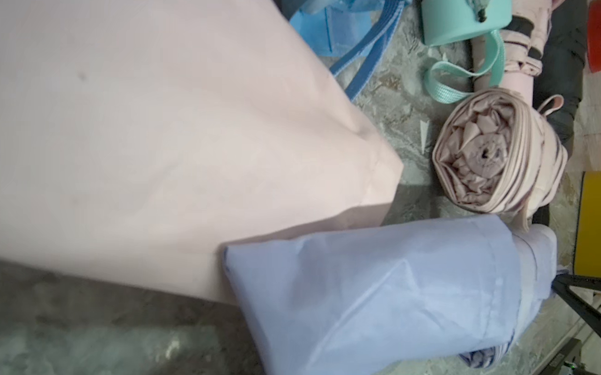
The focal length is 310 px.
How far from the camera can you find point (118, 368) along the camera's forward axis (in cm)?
8.7

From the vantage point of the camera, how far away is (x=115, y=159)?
6.1 centimetres

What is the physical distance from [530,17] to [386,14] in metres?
0.145

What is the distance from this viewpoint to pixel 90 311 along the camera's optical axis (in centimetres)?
8.3

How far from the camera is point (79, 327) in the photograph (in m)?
0.081

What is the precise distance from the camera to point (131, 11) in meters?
0.064

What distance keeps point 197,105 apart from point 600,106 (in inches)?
26.81

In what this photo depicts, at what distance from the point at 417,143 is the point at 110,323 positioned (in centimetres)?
17.4

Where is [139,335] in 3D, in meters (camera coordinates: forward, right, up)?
(0.091, -0.050, -0.043)

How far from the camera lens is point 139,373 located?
0.296 feet

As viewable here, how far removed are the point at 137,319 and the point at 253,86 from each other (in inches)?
2.89

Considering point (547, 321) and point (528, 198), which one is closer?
point (528, 198)

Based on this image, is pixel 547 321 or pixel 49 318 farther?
pixel 547 321

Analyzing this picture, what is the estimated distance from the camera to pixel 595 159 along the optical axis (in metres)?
0.506

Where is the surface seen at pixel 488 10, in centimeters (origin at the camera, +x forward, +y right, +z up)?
(17.5, 9.9, 8.7)

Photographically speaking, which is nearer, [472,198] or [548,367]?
[472,198]

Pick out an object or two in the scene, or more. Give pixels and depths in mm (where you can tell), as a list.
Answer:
- flat pink sleeve [69, 96]: 56 mm
- lavender sleeve [369, 302]

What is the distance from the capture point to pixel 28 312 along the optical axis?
75 millimetres
